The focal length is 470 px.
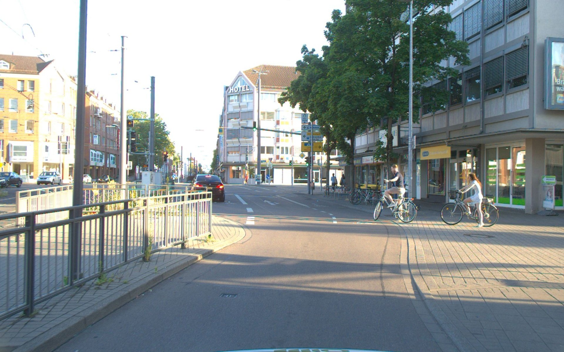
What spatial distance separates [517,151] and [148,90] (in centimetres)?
1953

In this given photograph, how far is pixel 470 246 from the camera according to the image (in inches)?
418

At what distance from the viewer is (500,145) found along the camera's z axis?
22035 mm

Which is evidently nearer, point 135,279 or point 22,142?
point 135,279

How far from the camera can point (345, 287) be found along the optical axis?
6394 mm

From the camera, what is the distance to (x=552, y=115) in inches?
778

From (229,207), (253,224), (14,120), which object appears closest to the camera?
(253,224)

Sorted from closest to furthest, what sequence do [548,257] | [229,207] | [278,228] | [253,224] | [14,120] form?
[548,257], [278,228], [253,224], [229,207], [14,120]

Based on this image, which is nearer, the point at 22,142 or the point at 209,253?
the point at 209,253

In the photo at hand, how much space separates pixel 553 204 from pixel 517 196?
1.97m

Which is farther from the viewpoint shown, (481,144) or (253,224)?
(481,144)

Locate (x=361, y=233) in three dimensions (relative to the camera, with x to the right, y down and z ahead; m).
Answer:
(1.96, 1.51, 12.37)

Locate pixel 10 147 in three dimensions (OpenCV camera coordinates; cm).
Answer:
(-4482, -405, 7696)

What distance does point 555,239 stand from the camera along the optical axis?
12.4m

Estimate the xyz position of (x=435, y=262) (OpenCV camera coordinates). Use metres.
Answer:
(2.63, 1.51, 8.38)

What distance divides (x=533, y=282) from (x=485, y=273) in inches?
28.1

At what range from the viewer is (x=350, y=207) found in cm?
2494

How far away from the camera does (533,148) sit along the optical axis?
19.6m

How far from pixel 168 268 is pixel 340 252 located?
3661 millimetres

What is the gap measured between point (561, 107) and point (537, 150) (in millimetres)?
1842

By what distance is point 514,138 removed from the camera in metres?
20.2

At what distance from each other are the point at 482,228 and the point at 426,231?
7.93ft

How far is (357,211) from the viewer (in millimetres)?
21947
